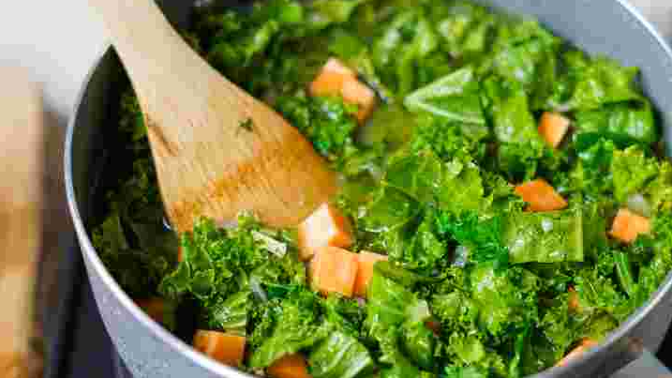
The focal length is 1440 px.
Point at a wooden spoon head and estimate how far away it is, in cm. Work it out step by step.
Position in the image: (235, 161)
Edges: (149, 137), (335, 188)
Span in pixels = sqrt((335 - 149)^2 + (188 - 137)^2) = 193 px
Real span ≈ 6.4 cm
Distance = focal length * real span / span in pixels = 1440 * 6.4 / 193 = 47.8 cm
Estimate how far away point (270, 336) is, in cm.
44.4
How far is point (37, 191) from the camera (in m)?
0.576
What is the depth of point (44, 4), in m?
0.646
